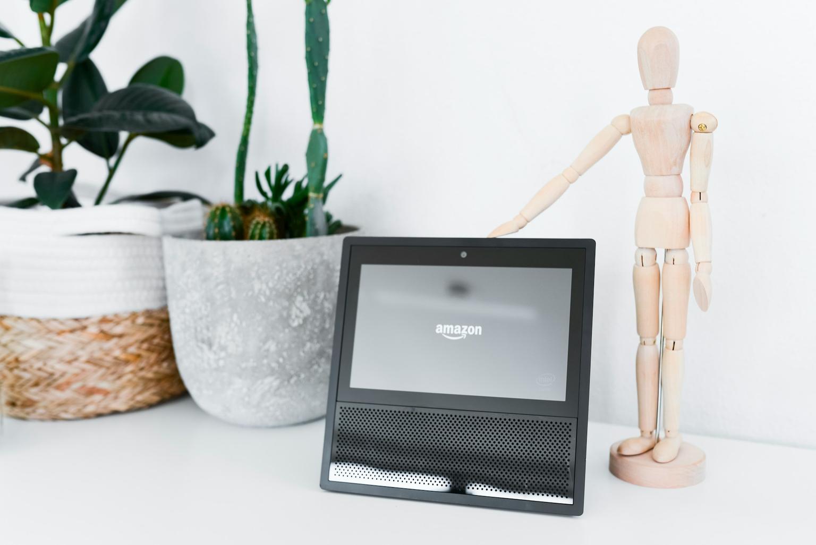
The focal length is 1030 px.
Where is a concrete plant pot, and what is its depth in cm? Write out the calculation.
Location: (255, 325)
Opposite edges: (238, 241), (274, 424)
Size in pixels = sqrt((274 - 238)^2 + (424 - 241)^2) = 187 px
Real size: about 15.2 cm
Depth = focal length * real size / size in pixels = 1030 * 15.2 / 187 = 83.7 cm
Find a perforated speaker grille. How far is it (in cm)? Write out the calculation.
Location: (453, 452)
Opposite edges: (333, 442), (574, 462)
Size in pixels = sqrt((574 - 333)^2 + (462 - 442)^2) = 242 px
Real size: about 17.1 cm
Depth = focal length * real size / size in pixels = 1030 * 17.1 / 242 = 72.8 cm
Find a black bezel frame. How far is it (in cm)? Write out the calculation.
Location: (499, 406)
Opposite edges: (333, 351), (590, 344)
Size in pixels = sqrt((590 - 333)^2 + (351 - 344)^2) = 257 px
Real size: about 18.7 cm
Depth = focal length * real size / size in pixels = 1030 * 18.7 / 257 = 74.9 cm
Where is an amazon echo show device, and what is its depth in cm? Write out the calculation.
Location: (462, 371)
Opposite edges: (431, 499), (494, 239)
Size in pixels = sqrt((494 - 431)^2 + (499 - 239)^2) = 268 px
Real size: about 19.3 cm
Depth = focal length * real size / size in pixels = 1030 * 19.3 / 268 = 74.2 cm
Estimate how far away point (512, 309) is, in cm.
74.1
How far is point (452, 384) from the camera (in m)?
0.74
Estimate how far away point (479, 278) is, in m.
0.75
